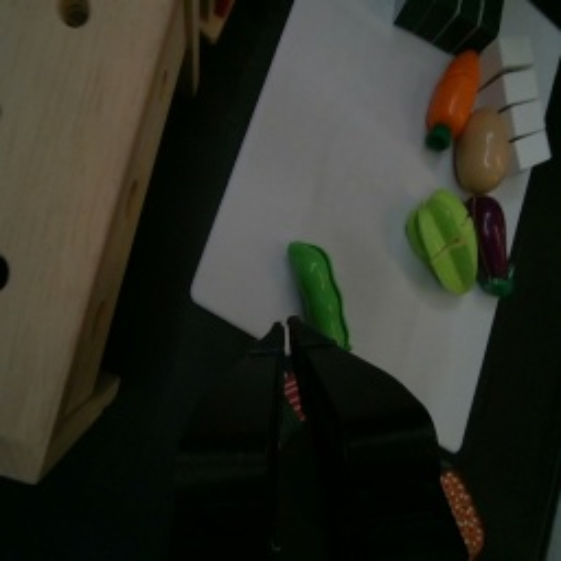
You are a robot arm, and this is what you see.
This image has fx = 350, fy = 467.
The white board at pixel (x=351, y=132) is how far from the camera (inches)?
11.8 inches

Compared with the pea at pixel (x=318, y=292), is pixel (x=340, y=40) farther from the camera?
yes

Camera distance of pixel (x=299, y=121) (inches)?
11.4 inches

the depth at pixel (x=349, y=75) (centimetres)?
29.7 centimetres

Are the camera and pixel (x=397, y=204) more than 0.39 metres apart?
no

